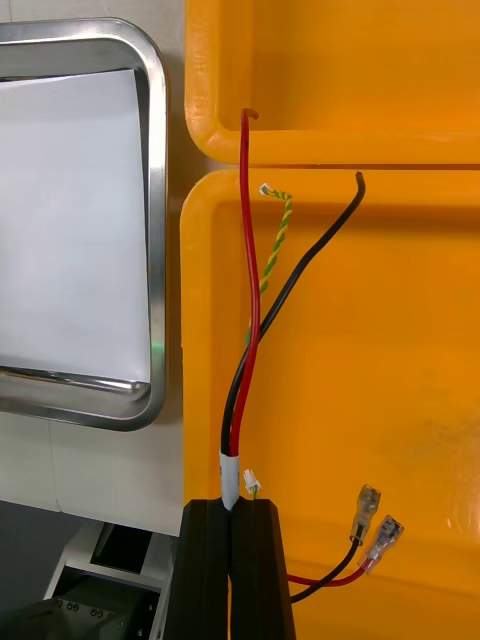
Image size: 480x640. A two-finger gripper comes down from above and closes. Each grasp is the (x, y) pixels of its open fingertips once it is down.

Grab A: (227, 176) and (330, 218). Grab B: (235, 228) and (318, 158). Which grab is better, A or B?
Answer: B

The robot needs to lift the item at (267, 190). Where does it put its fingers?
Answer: [[260, 222], [298, 171]]

